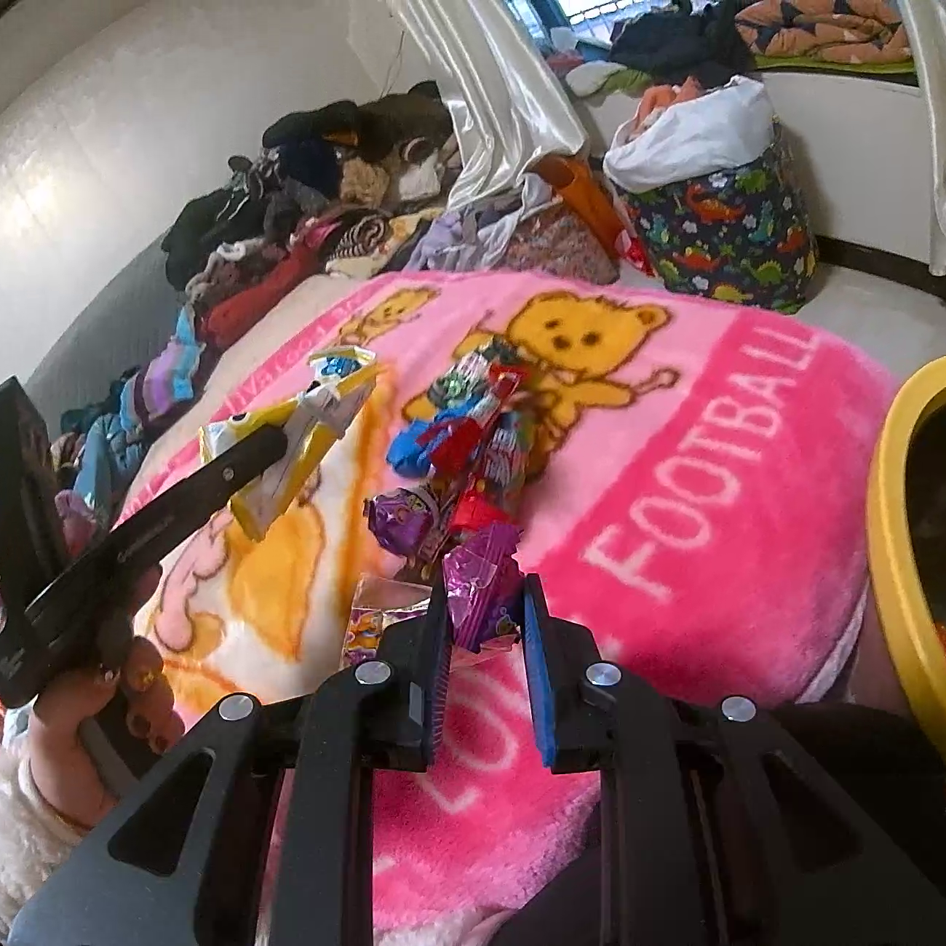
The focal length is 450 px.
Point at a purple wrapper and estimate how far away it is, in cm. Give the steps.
Position in the image: (479, 583)
Opposite edges: (445, 590), (520, 585)
Apparent size = √((520 − 445)² + (590 − 585)²) = 75 px
Real size ≈ 1.9 cm
Depth = focal length × real size ÷ apparent size = 450 × 1.9 ÷ 75 = 11.4 cm
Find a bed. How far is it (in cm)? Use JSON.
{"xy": [709, 466], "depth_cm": 23.2}
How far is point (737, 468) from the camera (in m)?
0.222
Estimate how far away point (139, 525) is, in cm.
11.8
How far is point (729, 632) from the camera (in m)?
0.177
